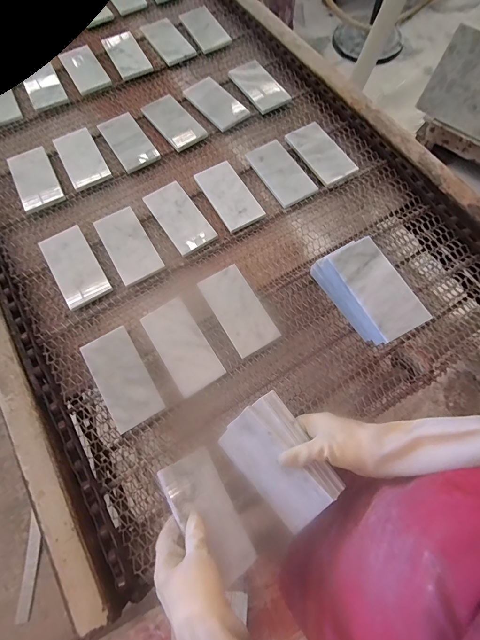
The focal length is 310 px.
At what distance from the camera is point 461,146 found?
140.0cm

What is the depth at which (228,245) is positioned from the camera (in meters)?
0.570

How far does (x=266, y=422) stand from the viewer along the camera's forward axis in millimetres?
417

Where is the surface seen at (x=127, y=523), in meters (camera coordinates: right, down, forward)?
(-0.155, 0.281, 0.434)

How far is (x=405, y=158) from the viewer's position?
0.628m

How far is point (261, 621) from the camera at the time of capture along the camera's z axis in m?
0.799

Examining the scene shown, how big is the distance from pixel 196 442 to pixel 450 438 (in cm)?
31.9

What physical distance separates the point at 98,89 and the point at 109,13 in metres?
0.261

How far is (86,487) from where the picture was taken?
440mm

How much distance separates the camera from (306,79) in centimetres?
71.0

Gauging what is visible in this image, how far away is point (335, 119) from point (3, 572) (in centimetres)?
159.8

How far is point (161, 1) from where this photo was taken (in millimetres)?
824

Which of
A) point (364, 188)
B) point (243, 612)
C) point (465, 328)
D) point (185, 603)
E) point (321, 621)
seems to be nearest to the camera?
point (185, 603)

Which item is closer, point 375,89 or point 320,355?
point 320,355

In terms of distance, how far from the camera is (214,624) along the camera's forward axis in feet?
0.934

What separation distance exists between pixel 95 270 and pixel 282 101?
1.753 ft

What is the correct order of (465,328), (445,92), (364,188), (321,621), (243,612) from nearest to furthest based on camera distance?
(321,621), (465,328), (364,188), (243,612), (445,92)

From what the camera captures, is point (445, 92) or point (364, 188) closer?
point (364, 188)

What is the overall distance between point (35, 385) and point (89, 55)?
2.477 ft

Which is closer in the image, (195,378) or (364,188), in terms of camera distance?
(195,378)

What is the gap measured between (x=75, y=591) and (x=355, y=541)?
351 millimetres

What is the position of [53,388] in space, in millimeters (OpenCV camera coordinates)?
(-288, 105, 485)

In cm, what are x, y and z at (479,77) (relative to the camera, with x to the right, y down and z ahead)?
(92.5, -93.4, 121.3)
